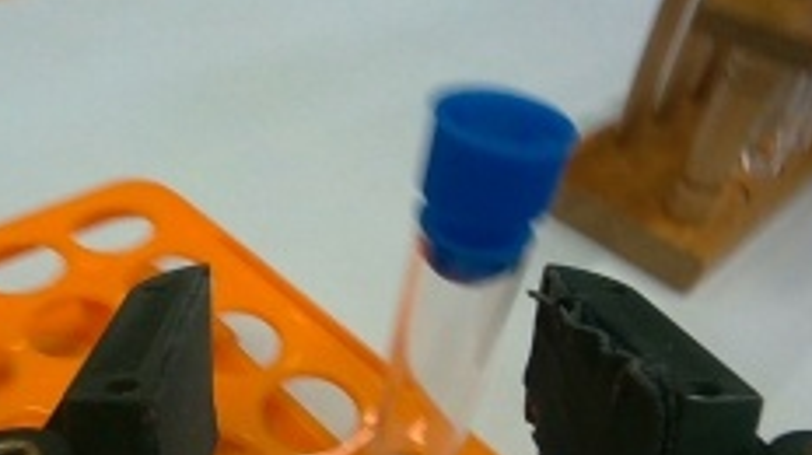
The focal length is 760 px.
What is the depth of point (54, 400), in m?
0.14
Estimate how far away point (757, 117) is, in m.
0.22
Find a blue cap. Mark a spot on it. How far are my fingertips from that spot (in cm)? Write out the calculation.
Where the fingertips would meet: at (369, 352), depth: about 11.4 cm
Blue cap: at (502, 145), depth: about 8.3 cm
Forward = object depth - fingertip depth = 8.3 - 11.4 = -3.1 cm
Right of the fingertips: about 1.2 cm
Down from the fingertips: about -2.5 cm
Straight-line distance = sqrt(forward^2 + right^2 + down^2) = sqrt((-3.1)^2 + 1.2^2 + (-2.5)^2) = 4.2 cm
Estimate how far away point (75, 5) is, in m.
0.37
